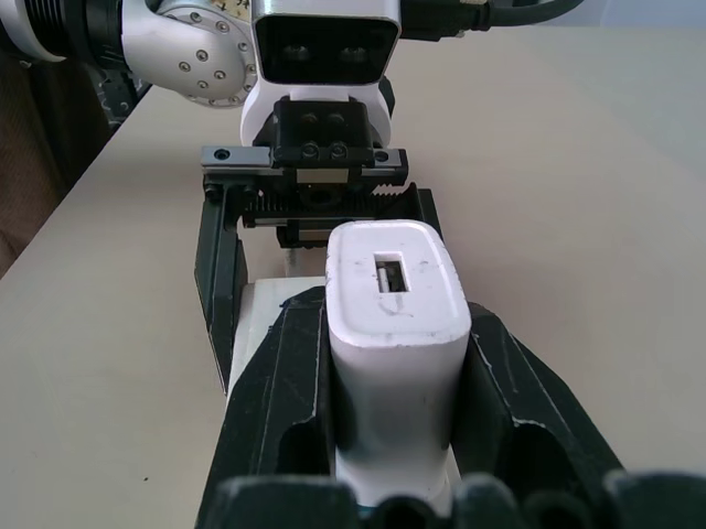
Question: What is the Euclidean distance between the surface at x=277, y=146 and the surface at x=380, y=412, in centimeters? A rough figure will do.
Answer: ~10 centimeters

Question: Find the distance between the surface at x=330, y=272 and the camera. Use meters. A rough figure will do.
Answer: ~0.08 meters

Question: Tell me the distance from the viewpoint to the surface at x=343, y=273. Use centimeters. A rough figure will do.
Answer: ~8 centimeters

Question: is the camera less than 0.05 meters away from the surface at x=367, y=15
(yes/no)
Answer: No

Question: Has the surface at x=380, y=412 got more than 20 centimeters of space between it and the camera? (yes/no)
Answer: No

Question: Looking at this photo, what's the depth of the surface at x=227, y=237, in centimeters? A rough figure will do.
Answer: ~15 centimeters

